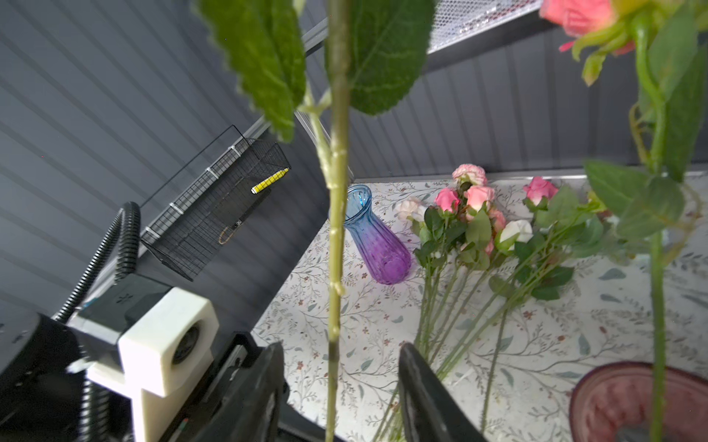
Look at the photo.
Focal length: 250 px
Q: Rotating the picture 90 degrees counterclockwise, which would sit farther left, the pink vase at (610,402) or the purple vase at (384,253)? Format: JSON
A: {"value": "the purple vase"}
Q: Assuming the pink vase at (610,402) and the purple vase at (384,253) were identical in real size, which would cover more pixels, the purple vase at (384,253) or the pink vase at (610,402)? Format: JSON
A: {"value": "the pink vase"}
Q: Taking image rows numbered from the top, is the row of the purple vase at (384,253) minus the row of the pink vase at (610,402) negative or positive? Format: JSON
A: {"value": "negative"}
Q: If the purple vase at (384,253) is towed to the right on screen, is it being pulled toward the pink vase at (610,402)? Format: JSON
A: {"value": "yes"}
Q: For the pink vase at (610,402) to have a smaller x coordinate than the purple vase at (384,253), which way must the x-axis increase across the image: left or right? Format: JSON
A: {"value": "left"}
